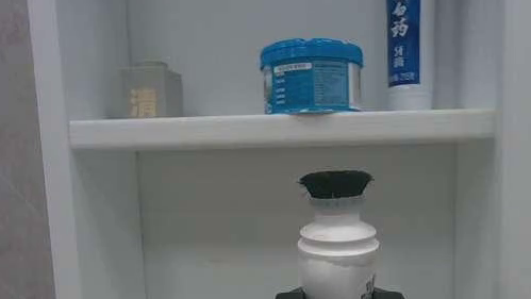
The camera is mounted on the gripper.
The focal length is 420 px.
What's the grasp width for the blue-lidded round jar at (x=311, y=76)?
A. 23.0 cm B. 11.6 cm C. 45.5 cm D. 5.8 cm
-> D. 5.8 cm
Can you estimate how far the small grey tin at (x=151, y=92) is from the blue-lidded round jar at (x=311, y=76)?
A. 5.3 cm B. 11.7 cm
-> B. 11.7 cm
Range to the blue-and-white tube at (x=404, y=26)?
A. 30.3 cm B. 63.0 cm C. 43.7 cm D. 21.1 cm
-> A. 30.3 cm
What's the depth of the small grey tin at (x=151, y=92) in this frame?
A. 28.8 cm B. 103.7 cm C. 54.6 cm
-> A. 28.8 cm
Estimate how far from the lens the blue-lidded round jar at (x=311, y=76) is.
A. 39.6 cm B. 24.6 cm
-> B. 24.6 cm
